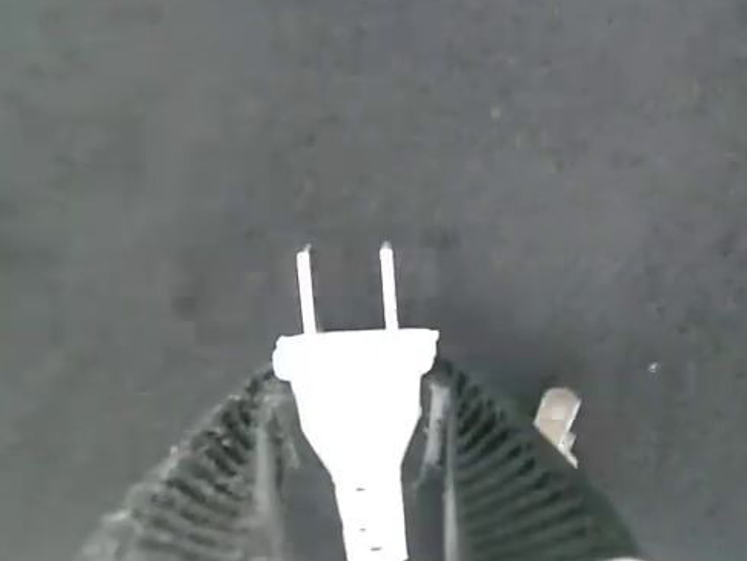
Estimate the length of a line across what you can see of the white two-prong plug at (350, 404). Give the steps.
True span ≈ 2.1 cm
Opposite edges: (293, 396), (420, 415)
Span in pixels = sqrt((420 - 293)^2 + (415 - 396)^2) = 128 px
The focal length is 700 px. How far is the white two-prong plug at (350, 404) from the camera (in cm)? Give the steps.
Distance from the camera = focal length * true span / span in pixels = 700 * 2.1 / 128 = 11.5 cm
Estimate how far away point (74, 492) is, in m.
0.14
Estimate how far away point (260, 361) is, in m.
0.14
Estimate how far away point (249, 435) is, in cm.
10.4
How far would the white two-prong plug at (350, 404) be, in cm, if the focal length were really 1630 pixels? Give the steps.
Distance from the camera = focal length * true span / span in pixels = 1630 * 2.1 / 128 = 26.7 cm
